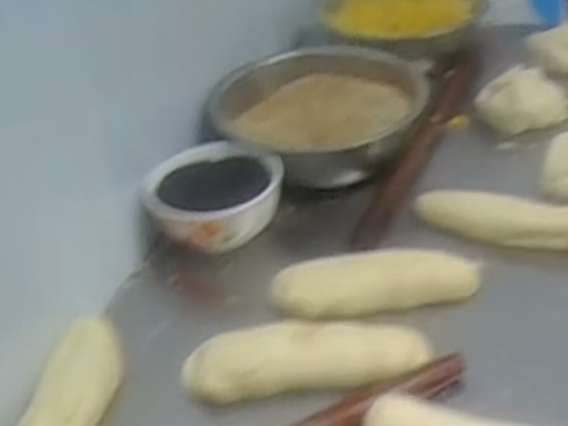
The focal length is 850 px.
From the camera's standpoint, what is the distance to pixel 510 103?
2.808 feet

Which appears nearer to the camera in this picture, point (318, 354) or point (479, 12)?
point (318, 354)

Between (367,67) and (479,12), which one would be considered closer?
(367,67)

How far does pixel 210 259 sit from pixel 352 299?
0.142 meters

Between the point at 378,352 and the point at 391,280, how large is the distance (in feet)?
0.264

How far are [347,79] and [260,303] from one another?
1.140ft

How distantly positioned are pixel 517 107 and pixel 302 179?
24.2 cm

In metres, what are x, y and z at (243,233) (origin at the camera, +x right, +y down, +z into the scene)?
(-0.033, 0.017, 0.711)

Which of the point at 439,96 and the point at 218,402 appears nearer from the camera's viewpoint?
the point at 218,402

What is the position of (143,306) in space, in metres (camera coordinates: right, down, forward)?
(-0.111, 0.074, 0.687)

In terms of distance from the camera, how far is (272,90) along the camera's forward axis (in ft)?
3.164

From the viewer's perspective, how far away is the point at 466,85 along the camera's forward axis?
38.18 inches

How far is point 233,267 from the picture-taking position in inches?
28.65

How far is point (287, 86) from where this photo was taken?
0.932 metres

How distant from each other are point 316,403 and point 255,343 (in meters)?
0.060

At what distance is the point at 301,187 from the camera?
794 mm

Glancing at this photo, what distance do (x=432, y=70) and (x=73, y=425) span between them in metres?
0.560

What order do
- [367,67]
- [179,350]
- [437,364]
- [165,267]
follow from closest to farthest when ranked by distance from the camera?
[437,364] < [179,350] < [165,267] < [367,67]

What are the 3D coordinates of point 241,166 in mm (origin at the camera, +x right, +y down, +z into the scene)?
(-36, -40, 732)

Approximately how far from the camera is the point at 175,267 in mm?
736

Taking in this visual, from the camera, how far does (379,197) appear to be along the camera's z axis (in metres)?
0.801

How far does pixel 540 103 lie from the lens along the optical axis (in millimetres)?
866

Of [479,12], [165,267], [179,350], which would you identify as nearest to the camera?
[179,350]
